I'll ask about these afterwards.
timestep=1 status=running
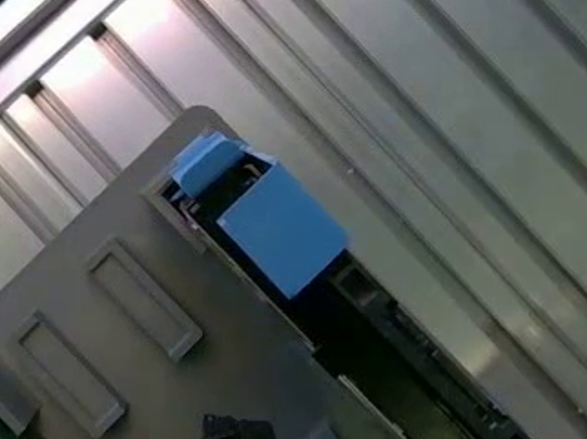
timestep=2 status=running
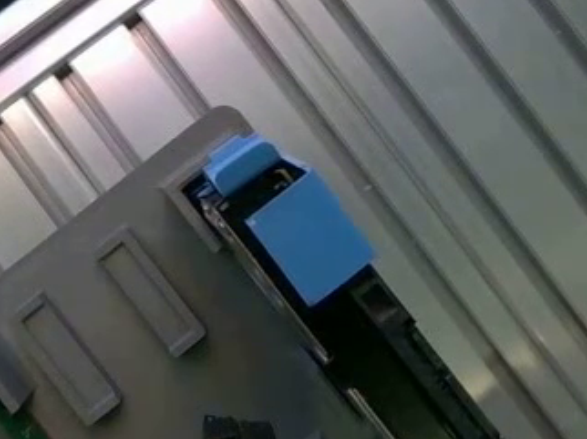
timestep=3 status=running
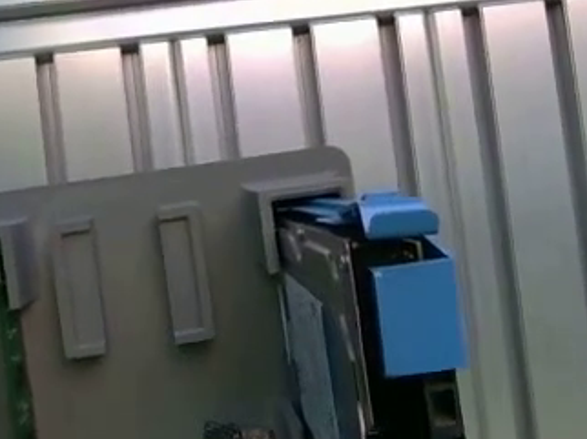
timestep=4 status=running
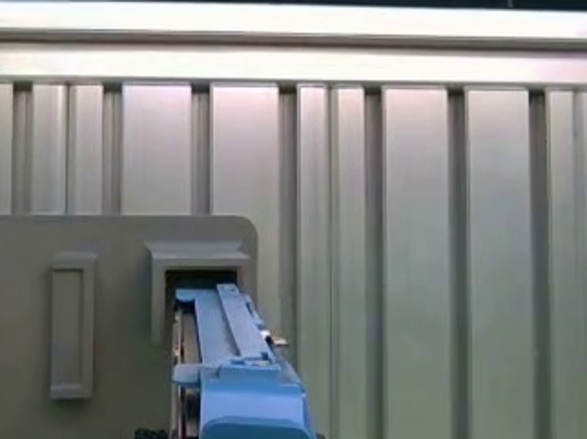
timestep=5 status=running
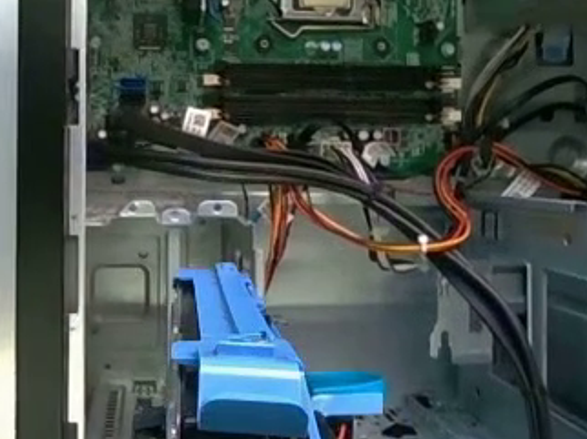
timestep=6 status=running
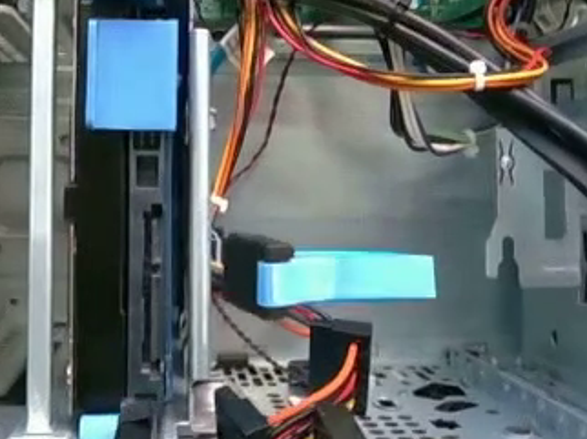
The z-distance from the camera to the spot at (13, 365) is 233 millimetres.
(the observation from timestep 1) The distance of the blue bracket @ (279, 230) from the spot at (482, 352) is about 211 millimetres.
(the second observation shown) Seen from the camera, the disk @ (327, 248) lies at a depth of 174 millimetres.
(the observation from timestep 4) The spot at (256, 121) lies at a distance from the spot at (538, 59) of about 139 millimetres.
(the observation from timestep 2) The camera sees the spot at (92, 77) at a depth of 316 millimetres.
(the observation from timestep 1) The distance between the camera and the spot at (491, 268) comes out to 350 millimetres.
